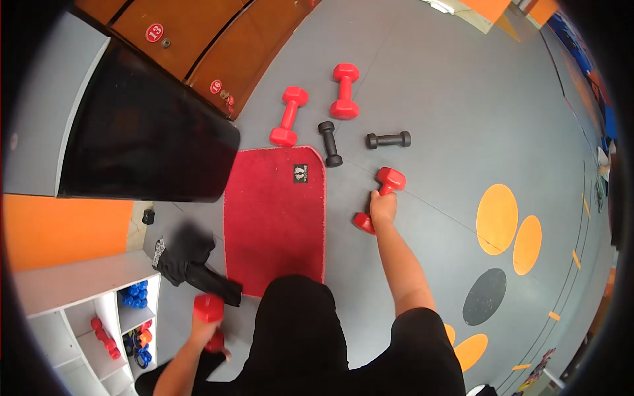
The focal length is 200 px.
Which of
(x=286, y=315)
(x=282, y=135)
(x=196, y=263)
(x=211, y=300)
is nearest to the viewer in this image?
(x=286, y=315)

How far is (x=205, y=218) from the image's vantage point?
722 millimetres

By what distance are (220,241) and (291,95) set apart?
59.4cm

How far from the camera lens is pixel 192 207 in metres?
0.738

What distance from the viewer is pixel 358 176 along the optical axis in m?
0.668

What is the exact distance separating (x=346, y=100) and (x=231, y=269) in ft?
2.412

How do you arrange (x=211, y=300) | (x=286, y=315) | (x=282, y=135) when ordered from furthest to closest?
(x=282, y=135), (x=211, y=300), (x=286, y=315)

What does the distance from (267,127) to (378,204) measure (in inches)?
18.33

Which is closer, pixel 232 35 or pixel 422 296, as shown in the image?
pixel 422 296

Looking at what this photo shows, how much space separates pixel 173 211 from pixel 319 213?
65.3 centimetres

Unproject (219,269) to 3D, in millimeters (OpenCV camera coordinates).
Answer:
(-382, 280, 716)

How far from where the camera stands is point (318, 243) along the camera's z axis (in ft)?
2.163

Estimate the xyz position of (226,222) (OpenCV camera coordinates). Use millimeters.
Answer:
(-327, 86, 703)

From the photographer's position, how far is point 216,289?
0.688 m

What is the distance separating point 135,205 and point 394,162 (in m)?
1.125

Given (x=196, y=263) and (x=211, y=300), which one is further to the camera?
(x=196, y=263)

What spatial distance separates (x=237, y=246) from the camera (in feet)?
2.287

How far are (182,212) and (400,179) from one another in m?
0.859

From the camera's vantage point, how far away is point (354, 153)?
0.670m

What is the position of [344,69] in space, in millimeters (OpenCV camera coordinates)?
(102, -452, 594)

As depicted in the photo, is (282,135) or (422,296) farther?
(282,135)

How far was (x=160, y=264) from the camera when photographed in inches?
26.35

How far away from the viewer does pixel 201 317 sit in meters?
0.389
